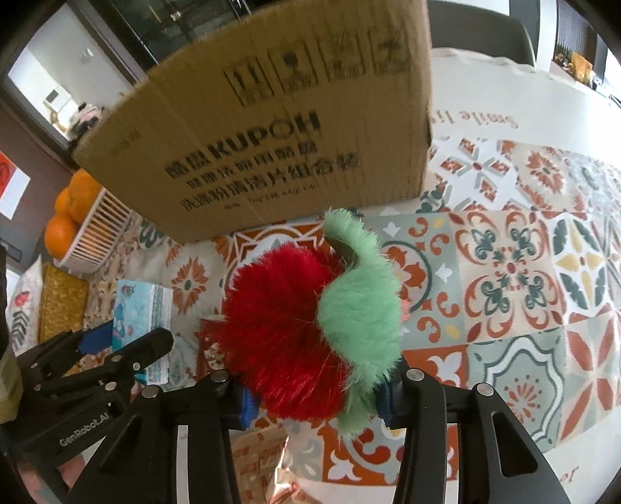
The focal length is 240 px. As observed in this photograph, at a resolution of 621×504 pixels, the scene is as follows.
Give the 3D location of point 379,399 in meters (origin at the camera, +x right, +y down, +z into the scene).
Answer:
(0.024, 0.052, 0.072)

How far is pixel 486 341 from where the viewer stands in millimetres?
120

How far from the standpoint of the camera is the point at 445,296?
142 millimetres

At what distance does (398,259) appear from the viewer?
0.534 feet

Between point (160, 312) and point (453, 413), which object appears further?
point (160, 312)

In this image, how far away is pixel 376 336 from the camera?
68 mm

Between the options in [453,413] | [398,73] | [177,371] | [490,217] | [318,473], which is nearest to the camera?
[453,413]

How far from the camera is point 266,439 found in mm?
122

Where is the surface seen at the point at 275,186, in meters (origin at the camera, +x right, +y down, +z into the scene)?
(-0.023, -0.044, 0.159)

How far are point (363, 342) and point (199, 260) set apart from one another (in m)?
0.20

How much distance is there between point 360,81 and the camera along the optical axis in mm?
89

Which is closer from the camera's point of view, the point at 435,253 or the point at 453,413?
the point at 453,413

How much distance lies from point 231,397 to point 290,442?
0.335 feet

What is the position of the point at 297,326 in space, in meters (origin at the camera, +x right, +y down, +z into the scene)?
(-0.004, 0.024, 0.076)

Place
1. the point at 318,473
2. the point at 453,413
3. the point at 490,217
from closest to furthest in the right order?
the point at 453,413 < the point at 318,473 < the point at 490,217

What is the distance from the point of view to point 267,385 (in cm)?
7.2

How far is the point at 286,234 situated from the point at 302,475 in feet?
0.62

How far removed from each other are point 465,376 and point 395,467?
75 mm

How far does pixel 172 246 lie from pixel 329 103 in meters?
0.23

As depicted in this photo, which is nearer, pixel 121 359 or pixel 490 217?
pixel 121 359

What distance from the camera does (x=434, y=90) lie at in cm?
23.5

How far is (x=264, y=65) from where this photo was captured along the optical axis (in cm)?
8.1

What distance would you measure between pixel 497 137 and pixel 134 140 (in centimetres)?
31.4
